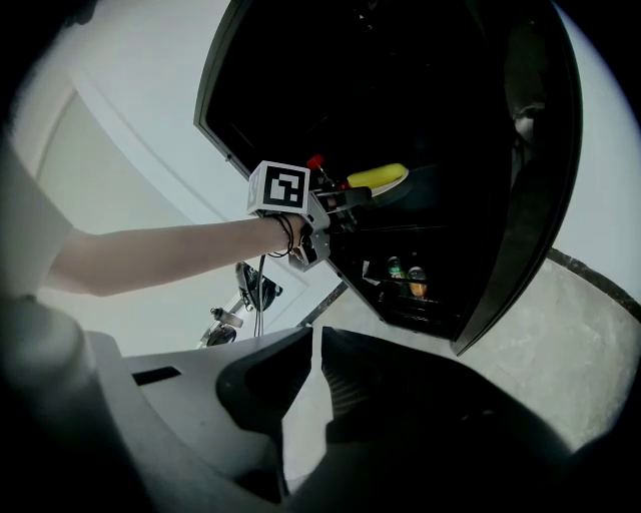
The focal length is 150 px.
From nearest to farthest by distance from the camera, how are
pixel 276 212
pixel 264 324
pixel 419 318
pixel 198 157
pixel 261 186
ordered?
pixel 261 186
pixel 276 212
pixel 198 157
pixel 419 318
pixel 264 324

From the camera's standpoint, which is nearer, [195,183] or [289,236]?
[289,236]

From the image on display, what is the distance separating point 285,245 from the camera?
21.0 cm

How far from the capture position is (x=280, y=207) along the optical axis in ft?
0.60

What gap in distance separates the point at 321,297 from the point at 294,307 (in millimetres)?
188

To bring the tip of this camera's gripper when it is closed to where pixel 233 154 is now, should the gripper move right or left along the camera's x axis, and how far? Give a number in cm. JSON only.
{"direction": "left", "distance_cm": 15.3}

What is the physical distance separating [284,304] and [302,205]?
2.743 ft

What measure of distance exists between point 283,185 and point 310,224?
0.06 m

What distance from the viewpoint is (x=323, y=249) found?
246 mm

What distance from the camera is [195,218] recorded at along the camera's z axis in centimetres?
54.9

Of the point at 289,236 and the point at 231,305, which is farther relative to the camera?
the point at 231,305

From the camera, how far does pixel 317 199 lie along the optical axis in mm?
214

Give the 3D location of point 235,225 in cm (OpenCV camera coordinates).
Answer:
(-10.2, -3.5, 16.6)

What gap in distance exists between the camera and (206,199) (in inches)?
21.22

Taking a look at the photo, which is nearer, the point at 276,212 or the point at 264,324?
the point at 276,212

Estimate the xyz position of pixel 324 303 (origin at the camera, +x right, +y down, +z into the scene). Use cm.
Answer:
(2.1, 34.4, 104.7)

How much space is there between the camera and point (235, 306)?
97.8 cm

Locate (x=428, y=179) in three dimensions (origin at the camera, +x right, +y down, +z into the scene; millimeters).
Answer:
(286, -200, 331)

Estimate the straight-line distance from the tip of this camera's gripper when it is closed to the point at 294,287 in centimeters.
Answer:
81.2

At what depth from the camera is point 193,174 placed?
475mm

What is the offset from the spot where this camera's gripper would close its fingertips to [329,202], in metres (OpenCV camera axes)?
(0.019, -0.133, 0.118)

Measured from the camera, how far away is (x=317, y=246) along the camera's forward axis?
239 millimetres

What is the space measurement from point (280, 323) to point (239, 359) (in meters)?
1.04

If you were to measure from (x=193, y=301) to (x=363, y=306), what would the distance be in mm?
1206

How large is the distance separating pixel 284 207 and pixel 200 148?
631 millimetres

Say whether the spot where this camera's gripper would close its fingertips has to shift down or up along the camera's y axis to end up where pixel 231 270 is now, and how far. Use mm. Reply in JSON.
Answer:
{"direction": "down", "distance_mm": 52}

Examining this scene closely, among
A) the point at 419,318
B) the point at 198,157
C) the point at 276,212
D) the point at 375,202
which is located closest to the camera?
the point at 276,212
